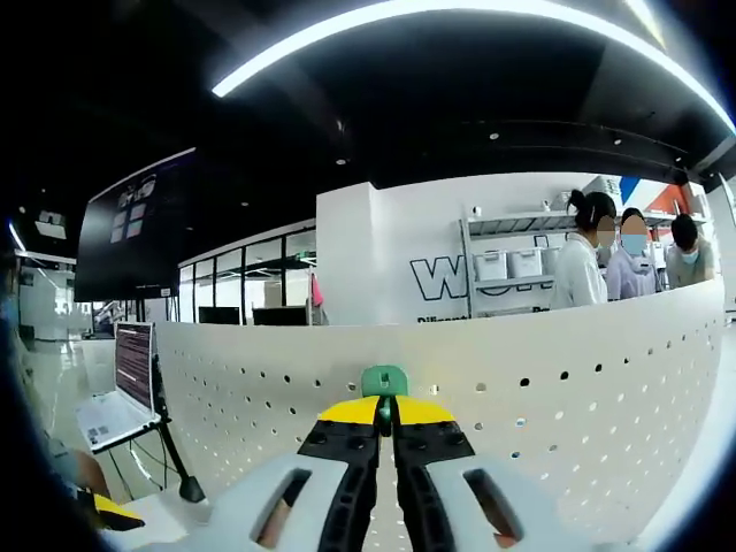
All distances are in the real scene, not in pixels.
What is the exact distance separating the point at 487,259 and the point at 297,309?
2336mm

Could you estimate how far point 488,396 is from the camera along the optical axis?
116mm

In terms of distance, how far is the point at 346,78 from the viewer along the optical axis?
1.481 meters

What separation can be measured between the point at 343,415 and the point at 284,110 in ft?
7.942

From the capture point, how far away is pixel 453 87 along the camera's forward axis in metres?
1.564

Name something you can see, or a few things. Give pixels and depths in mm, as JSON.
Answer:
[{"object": "white pegboard", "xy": [553, 391], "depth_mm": 104}, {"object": "green hook", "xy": [383, 380], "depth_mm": 125}]

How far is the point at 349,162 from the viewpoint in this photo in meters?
2.472

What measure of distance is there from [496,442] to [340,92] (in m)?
2.359

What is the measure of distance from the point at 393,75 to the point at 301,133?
106.8 cm

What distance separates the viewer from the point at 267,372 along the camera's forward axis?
0.531ft

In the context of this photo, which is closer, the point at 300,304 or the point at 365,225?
the point at 365,225

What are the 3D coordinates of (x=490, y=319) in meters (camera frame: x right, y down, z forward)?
(0.058, 0.019, 0.119)

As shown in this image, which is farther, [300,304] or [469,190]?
[300,304]

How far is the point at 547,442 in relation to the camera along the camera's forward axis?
10.0 cm

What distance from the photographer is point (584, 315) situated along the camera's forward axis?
0.333ft

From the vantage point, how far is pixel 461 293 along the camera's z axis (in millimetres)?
2505

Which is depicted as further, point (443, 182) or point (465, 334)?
point (443, 182)

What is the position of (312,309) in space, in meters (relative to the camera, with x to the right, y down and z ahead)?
(-0.798, 0.316, 2.719)
